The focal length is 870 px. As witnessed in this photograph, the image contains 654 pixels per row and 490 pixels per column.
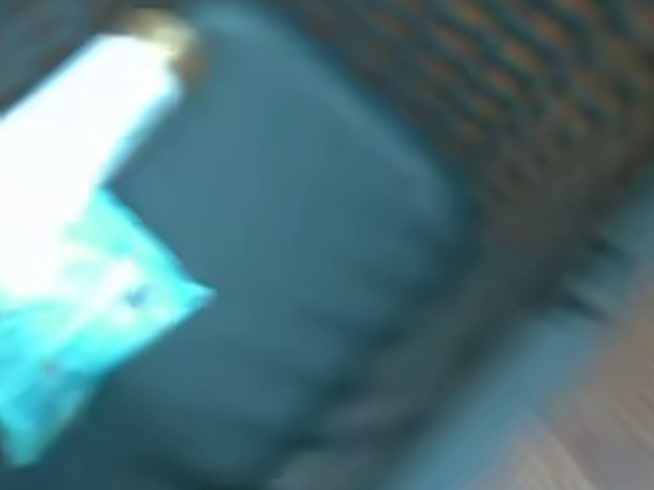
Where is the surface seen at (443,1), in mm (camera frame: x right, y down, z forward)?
(57, -122, 447)

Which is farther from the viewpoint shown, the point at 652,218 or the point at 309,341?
the point at 309,341

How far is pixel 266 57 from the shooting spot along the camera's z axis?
1.723 ft

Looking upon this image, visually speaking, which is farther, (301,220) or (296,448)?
(301,220)

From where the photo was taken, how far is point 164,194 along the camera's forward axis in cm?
48.8

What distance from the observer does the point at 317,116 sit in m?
0.52

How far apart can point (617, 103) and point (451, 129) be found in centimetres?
13.6

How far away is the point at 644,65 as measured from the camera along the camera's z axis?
378 mm

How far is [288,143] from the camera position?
1.675 ft

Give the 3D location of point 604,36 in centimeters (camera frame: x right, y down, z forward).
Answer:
(12.2, -9.3, 40.1)

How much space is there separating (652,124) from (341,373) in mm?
205

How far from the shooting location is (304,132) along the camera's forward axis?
514mm

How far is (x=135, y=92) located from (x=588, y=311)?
1.087 feet

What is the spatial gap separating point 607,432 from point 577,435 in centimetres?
1.8

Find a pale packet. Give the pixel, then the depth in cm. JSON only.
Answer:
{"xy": [62, 328], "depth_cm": 45.5}

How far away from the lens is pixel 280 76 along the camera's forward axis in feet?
1.72

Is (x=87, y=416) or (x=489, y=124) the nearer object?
(x=87, y=416)

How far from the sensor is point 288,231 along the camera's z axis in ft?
1.62
